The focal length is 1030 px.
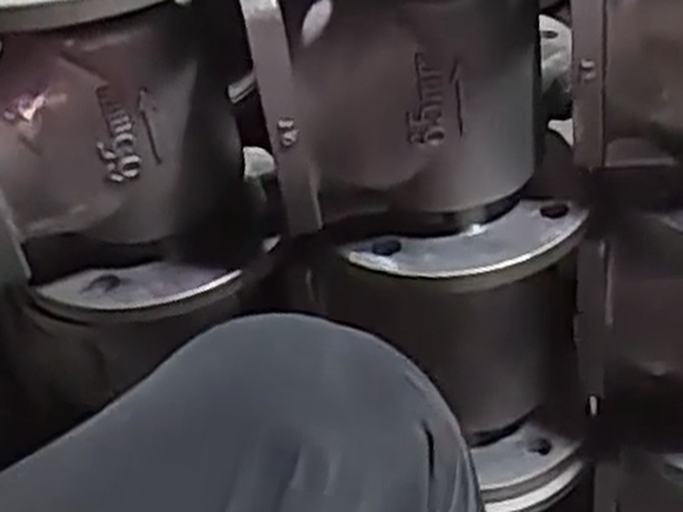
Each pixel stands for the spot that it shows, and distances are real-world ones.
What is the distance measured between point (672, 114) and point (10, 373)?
1.648 ft

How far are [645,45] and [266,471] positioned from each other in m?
0.39

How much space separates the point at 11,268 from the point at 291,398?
0.863ft

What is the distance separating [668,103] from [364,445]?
1.055ft

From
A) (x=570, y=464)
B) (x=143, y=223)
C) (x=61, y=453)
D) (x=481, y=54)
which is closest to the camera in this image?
(x=61, y=453)

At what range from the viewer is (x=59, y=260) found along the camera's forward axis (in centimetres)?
61.9

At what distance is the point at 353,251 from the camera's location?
622mm

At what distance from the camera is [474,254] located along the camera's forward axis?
0.61m

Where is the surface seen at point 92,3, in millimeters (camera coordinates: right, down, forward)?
(-125, -128, 527)

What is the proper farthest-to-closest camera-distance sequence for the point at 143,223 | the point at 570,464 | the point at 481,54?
1. the point at 570,464
2. the point at 143,223
3. the point at 481,54

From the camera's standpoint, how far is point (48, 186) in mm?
579

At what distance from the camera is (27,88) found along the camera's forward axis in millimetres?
542

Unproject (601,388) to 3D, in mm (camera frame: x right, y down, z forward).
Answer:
(195, 99, 767)

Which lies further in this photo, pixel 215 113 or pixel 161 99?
pixel 215 113

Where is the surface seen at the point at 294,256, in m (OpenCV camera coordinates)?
(-0.029, 0.000, 0.647)

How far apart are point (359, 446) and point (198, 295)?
0.816 feet

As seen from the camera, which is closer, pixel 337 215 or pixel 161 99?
pixel 161 99

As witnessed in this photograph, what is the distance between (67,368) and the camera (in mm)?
722

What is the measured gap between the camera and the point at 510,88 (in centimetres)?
56.3

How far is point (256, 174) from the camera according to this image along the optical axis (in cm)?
73.3

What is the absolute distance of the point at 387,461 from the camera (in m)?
0.39

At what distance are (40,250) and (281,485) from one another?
0.29 m

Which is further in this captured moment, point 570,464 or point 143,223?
point 570,464
